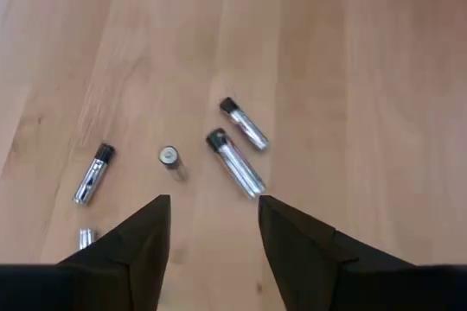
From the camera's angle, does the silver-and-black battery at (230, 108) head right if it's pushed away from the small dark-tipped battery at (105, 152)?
Yes.
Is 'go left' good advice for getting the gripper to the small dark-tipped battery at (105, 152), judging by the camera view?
Yes.
